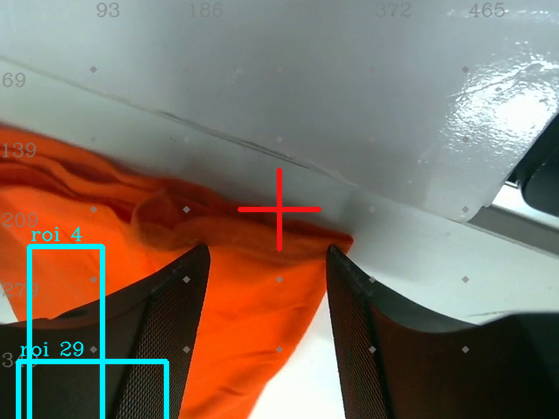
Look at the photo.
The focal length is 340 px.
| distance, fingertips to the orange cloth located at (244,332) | 0.07m |
